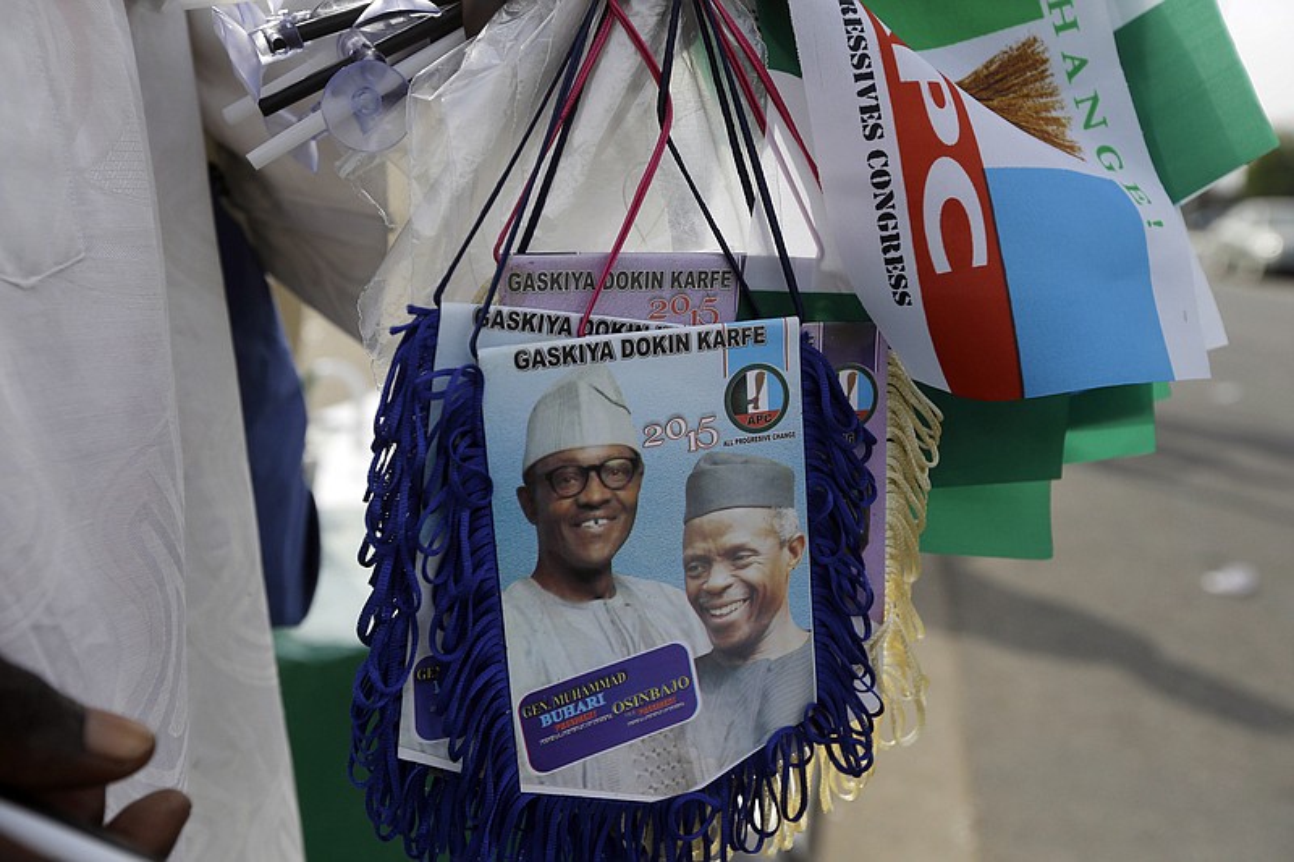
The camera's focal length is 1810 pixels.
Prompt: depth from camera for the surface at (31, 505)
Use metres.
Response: Its depth is about 0.521 metres.

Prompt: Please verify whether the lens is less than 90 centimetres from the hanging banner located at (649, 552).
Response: Yes.

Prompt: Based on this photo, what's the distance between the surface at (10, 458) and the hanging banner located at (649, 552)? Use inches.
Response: ~7.4 inches

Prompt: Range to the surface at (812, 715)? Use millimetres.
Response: Roughly 576 millimetres from the viewpoint.

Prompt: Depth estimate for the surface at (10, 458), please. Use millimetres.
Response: I'd say 517 millimetres.

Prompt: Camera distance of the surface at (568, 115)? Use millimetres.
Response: I'd estimate 564 millimetres.

